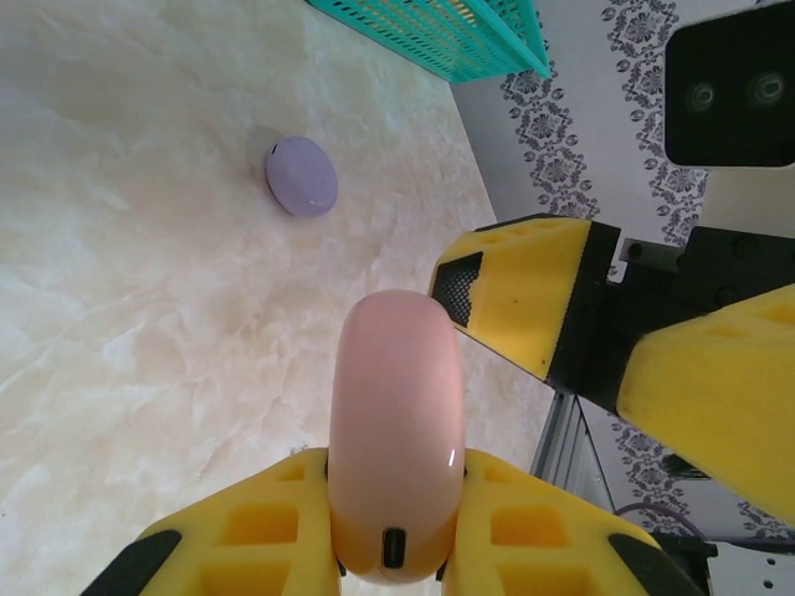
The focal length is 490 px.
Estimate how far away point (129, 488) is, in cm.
18.2
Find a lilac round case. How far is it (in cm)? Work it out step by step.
Pixel: (299, 170)
Edge pixels: (283, 140), (320, 213)
Span in pixels = sqrt((320 - 283)^2 + (213 - 140)^2) = 82 px
True span ≈ 4.6 cm
Distance from the camera = focal length * true span / span in pixels = 490 * 4.6 / 82 = 27.5 cm
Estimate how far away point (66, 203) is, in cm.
18.6
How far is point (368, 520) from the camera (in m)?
0.07
